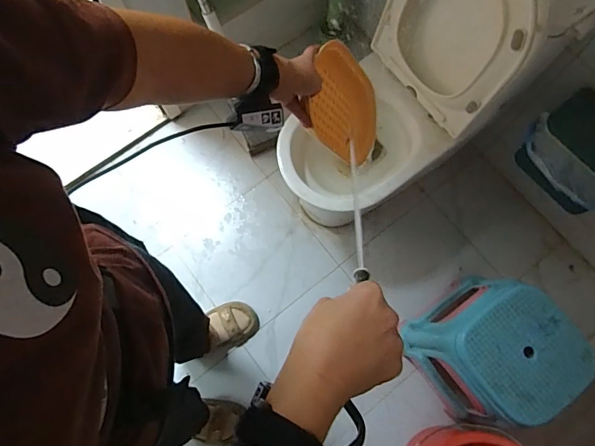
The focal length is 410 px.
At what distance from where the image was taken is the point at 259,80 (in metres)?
0.489

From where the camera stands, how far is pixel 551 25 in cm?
75.2

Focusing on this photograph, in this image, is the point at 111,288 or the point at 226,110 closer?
the point at 111,288

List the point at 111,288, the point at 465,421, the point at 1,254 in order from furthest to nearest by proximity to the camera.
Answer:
the point at 465,421 > the point at 111,288 > the point at 1,254

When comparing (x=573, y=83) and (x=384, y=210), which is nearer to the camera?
(x=573, y=83)

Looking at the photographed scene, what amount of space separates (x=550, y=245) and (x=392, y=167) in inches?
26.66

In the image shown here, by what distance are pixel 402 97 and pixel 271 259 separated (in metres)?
0.644

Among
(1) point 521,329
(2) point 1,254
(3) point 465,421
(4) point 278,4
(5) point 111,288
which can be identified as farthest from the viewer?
(4) point 278,4

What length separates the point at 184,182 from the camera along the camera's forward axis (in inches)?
56.33

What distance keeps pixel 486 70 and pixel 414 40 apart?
213 millimetres

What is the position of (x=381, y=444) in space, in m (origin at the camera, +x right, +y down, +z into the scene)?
(0.259, 0.677, 1.240)

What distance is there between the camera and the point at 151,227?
55.07 inches

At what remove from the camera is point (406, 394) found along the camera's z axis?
1.294m

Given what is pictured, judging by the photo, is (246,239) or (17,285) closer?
(17,285)

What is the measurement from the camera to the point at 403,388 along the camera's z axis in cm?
130.5

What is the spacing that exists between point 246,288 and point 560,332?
0.869 metres

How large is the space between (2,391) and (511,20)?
2.919 feet

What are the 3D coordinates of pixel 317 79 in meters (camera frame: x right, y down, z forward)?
(0.029, -0.206, 0.581)

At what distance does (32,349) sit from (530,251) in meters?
1.466

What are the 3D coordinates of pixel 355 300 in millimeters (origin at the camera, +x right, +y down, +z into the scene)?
(47, 62, 327)

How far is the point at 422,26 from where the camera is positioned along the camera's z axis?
3.044 ft

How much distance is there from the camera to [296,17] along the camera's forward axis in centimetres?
140.6

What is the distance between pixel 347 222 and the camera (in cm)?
135.8
